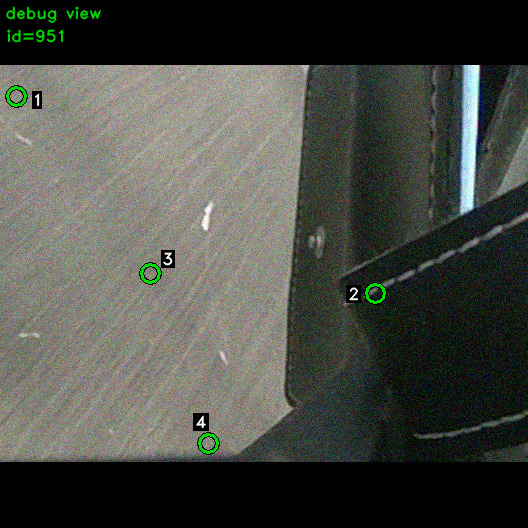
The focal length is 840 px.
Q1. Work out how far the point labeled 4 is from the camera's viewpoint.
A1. 412mm

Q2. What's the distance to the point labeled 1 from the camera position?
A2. 406mm

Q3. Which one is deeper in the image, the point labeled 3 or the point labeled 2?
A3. the point labeled 3

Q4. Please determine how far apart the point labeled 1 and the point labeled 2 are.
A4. 360mm

